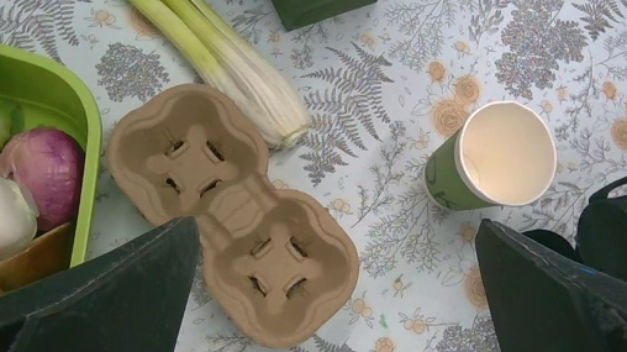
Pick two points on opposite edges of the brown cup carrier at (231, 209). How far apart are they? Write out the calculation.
Real size ≈ 21.0 cm
Edges: (143, 107), (326, 319)
Apparent size = √((326 - 143)² + (319 - 107)²) = 280 px
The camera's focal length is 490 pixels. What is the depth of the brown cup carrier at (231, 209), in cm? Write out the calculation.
Distance = focal length × real size / apparent size = 490 × 21.0 / 280 = 36.8 cm
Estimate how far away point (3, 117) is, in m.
0.346
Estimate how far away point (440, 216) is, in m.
0.479
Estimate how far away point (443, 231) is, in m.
0.476
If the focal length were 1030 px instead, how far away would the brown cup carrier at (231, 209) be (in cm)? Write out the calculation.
Distance = focal length × real size / apparent size = 1030 × 21.0 / 280 = 77.2 cm
